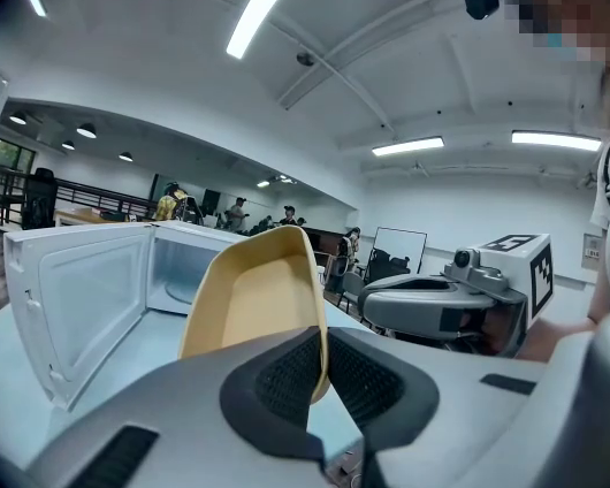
1. How far away from the viewer does the container located at <250, 299> sit?
(1) 26 cm (2) 18 cm (3) 37 cm (4) 54 cm
(2)
2. What's the as-the-crow-flies distance from the surface at <471, 184> to the container located at <250, 299>?
(1) 65 cm (2) 221 cm (3) 120 cm (4) 409 cm
(4)
3. what is distance of the surface at <258, 318> to the camera
(1) 40 cm (2) 64 cm (3) 16 cm (4) 25 cm
(3)
4. What's the spatial distance between the surface at <329, 146> and the surface at <478, 199>?
(1) 812 cm (2) 514 cm (3) 1284 cm (4) 325 cm
(4)
5. Quick check: how far is the surface at <198, 152> from the surface at <258, 318>?
(1) 534 cm (2) 1046 cm
(1)
